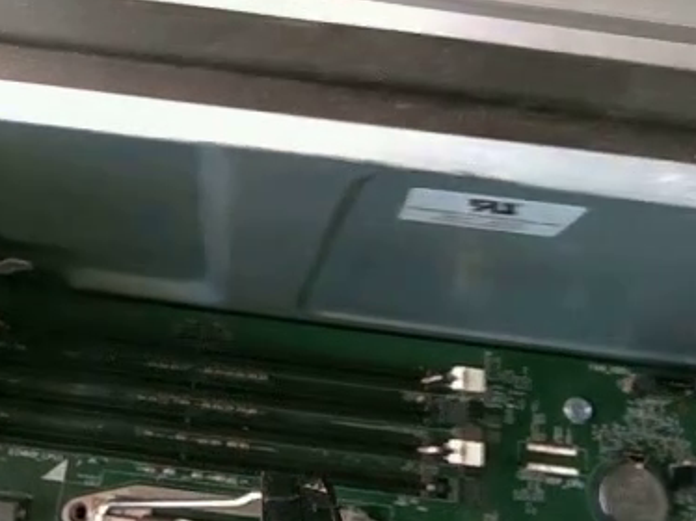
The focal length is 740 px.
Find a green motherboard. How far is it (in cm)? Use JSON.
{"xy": [19, 410], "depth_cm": 21.7}
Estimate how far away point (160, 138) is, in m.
0.090
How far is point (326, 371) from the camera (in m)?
0.226
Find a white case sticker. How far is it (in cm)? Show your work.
Position in the image: (428, 205)
Edges: (404, 202), (574, 223)
Apparent size = sqrt((574 - 404)^2 + (223 - 202)^2) = 171 px
True size ≈ 3.1 cm
Distance = focal length * true size / apparent size = 740 * 3.1 / 171 = 13.4 cm
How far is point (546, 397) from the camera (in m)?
0.228
